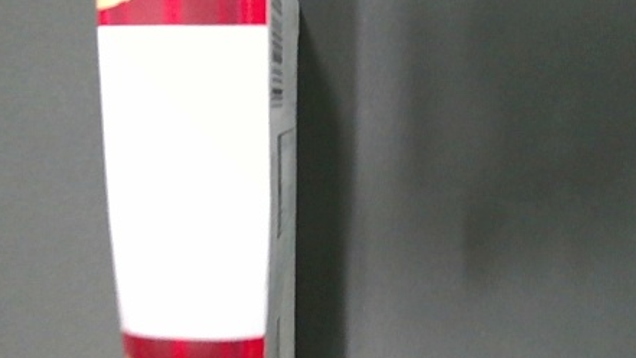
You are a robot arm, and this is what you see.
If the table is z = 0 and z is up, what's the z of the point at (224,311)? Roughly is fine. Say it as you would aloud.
eighty-four millimetres

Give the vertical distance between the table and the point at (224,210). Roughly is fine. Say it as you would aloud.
eighty-two millimetres

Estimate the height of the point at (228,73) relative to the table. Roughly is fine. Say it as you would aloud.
eighty-one millimetres

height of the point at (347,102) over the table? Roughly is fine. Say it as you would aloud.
zero millimetres

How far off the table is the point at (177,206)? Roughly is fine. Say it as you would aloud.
eighty-three millimetres

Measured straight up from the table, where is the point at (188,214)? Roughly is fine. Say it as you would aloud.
eighty-three millimetres

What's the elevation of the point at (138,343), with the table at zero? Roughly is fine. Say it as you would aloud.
eighty-five millimetres

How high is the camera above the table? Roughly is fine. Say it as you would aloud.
two hundred five millimetres

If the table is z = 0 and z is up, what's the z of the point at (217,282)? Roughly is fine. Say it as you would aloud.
eighty-three millimetres

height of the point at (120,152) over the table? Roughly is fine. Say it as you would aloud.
eighty-three millimetres

